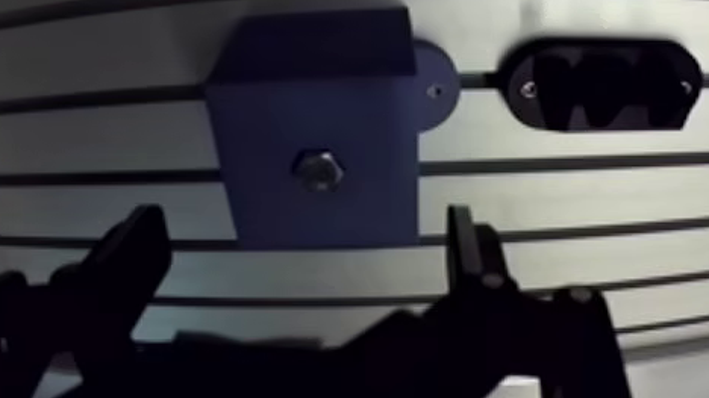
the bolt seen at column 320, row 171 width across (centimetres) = 1.8
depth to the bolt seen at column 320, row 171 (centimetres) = 21.1
